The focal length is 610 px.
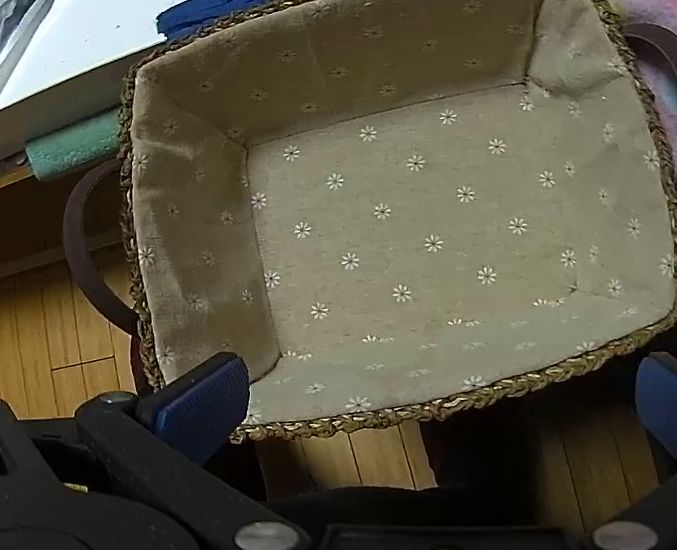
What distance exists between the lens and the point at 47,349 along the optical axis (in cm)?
62.9

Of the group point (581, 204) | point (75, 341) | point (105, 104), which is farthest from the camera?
point (75, 341)

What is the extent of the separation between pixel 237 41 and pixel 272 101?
0.161 ft

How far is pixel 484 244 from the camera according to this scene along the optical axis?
12.34 inches

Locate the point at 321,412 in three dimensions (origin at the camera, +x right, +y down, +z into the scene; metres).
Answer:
(-0.008, 0.056, 0.244)

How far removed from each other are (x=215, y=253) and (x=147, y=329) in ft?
0.217

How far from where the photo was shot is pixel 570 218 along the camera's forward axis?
0.978ft

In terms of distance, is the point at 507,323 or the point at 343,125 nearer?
the point at 507,323

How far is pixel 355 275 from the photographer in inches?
12.85

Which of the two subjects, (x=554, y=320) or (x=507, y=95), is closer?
(x=554, y=320)

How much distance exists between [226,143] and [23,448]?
268mm

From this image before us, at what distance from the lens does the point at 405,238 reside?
1.059ft

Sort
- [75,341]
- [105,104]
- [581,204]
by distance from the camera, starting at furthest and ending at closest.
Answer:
[75,341] > [105,104] > [581,204]

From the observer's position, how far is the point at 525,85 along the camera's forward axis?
1.027 feet

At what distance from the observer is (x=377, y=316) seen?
32.2 centimetres

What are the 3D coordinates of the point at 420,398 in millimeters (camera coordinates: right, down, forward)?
(31, 49, 233)

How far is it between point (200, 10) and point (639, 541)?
326 millimetres

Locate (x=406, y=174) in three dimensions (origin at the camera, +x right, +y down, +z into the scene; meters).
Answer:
(0.037, -0.054, 0.326)

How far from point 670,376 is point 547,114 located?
21.9 centimetres

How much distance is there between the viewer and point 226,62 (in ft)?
0.919

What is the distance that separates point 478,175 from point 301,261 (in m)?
0.107

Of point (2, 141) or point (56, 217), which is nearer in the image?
point (2, 141)

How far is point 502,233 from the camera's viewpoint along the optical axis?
0.312 m
